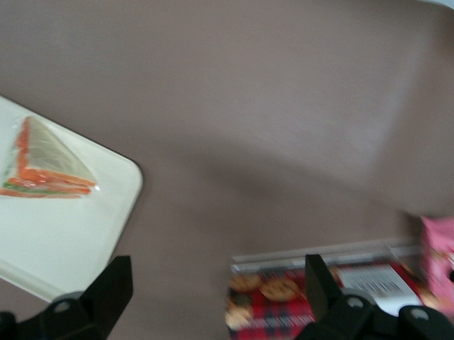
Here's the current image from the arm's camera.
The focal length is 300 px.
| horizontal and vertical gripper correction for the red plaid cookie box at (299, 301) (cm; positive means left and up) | [-7.8, -14.1] |
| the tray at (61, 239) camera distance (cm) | 47.1 |
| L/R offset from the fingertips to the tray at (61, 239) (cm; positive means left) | 27.9 |
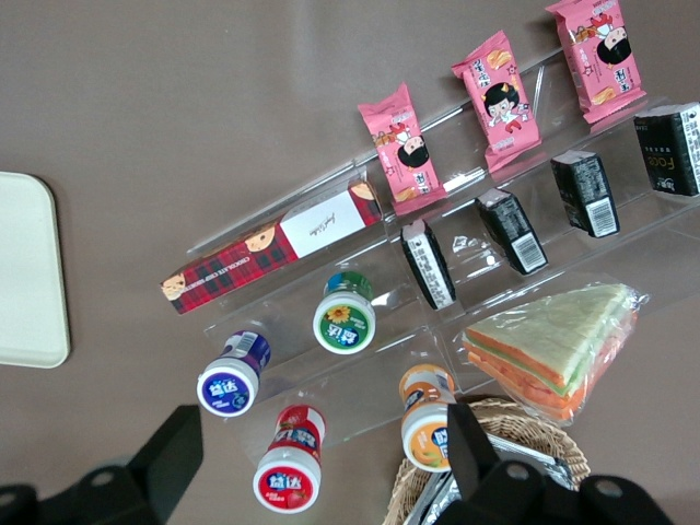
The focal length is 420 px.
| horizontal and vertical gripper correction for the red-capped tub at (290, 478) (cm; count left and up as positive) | [4.4, -14.6] |
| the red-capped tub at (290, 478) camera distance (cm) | 34.2 |
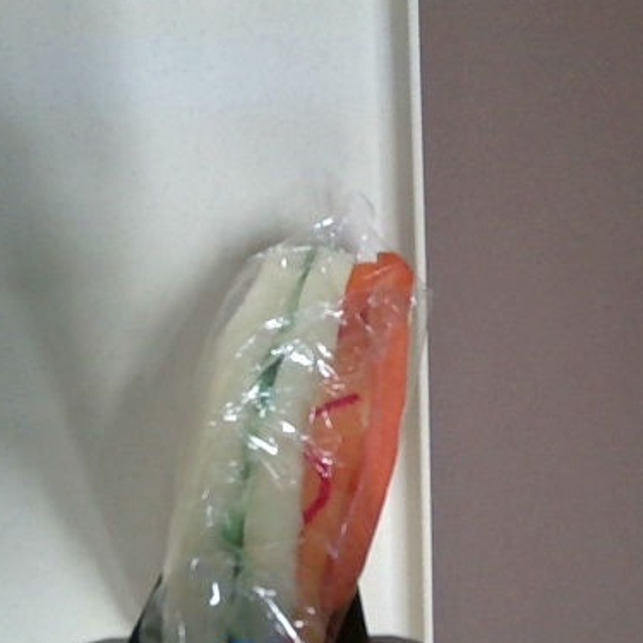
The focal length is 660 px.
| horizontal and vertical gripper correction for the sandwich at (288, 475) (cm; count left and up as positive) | [-0.7, 3.7] |
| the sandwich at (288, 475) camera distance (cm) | 12.9 |
